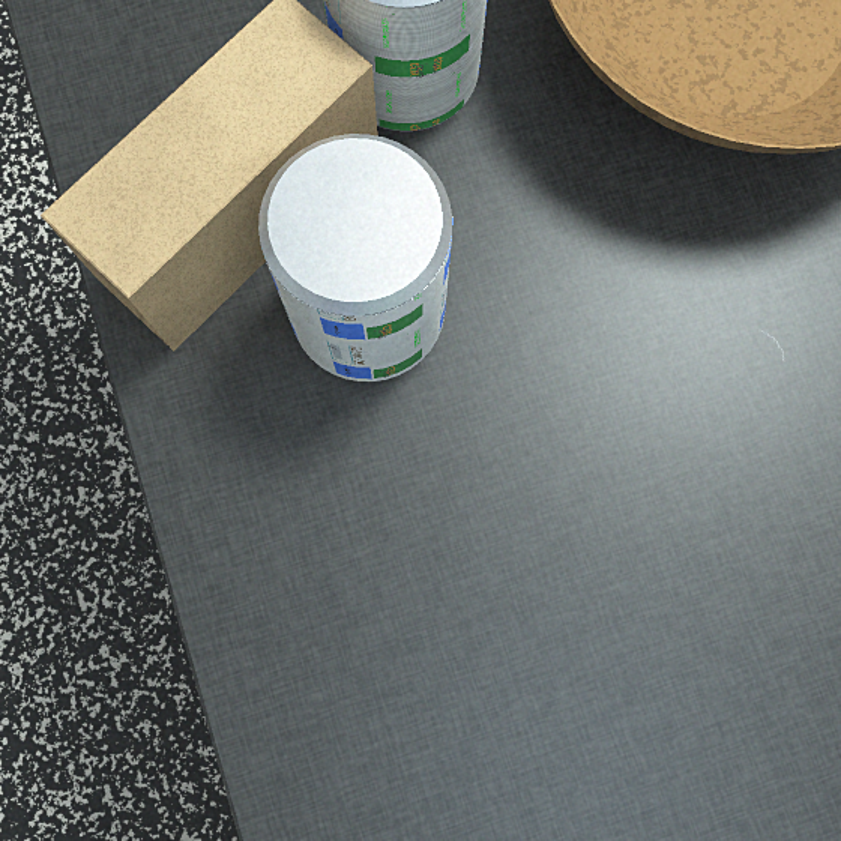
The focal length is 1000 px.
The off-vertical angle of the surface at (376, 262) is 90°.
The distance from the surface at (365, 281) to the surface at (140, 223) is 4 in.
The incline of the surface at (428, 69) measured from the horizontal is 90°.
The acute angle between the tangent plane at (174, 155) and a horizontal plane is 0°.
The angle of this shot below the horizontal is 78°.
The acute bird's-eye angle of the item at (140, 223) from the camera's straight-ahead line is 42°.
